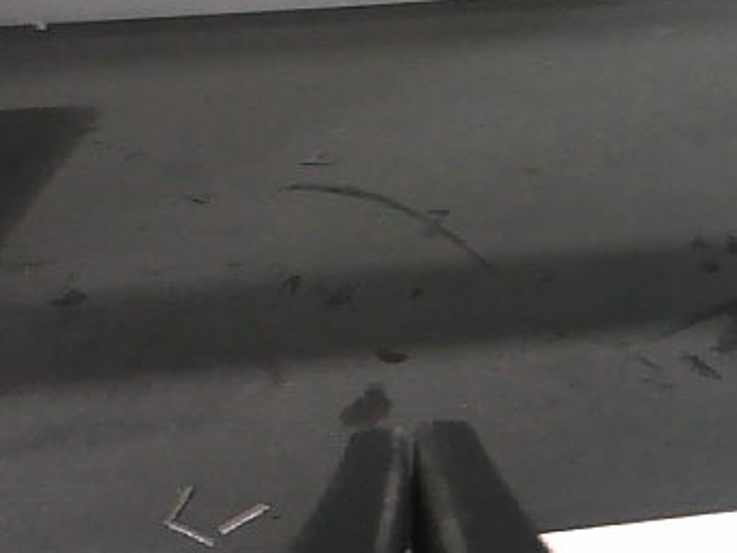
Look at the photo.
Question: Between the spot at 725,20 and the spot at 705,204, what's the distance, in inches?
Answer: About 14.8 in.

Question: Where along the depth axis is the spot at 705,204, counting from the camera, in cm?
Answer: About 56.5 cm.

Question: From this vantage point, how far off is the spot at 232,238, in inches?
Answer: About 21.8 in.

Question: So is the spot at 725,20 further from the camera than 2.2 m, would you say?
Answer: No.

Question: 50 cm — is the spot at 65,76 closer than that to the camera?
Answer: No.

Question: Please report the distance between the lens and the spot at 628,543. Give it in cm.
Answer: About 31.5 cm.

